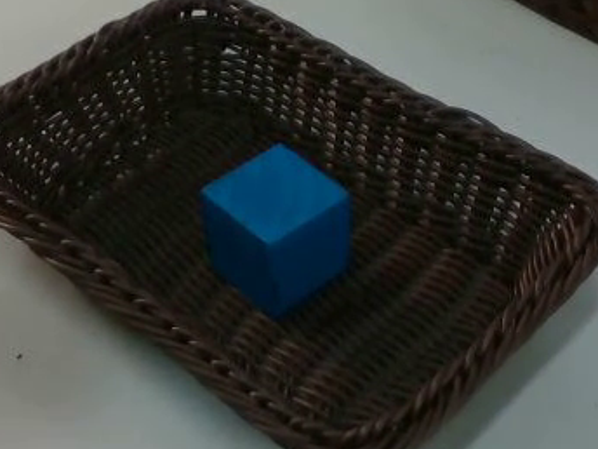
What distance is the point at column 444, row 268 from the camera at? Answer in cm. 51.3 cm
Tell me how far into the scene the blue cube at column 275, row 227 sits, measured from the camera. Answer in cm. 46.7 cm
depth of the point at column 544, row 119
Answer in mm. 610 mm
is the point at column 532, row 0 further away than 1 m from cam nope
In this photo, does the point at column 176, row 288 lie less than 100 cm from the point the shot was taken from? yep
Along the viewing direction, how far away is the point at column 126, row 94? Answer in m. 0.587 m
